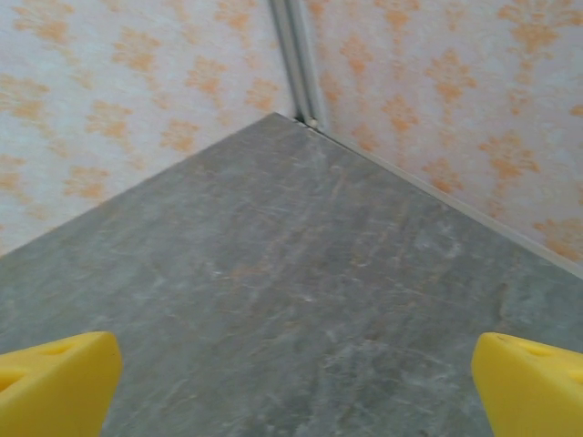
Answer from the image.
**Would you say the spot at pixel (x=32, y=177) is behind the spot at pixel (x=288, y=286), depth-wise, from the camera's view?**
yes

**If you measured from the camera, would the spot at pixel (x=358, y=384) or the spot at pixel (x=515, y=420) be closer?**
the spot at pixel (x=515, y=420)

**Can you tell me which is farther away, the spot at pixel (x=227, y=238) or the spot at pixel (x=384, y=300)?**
the spot at pixel (x=227, y=238)

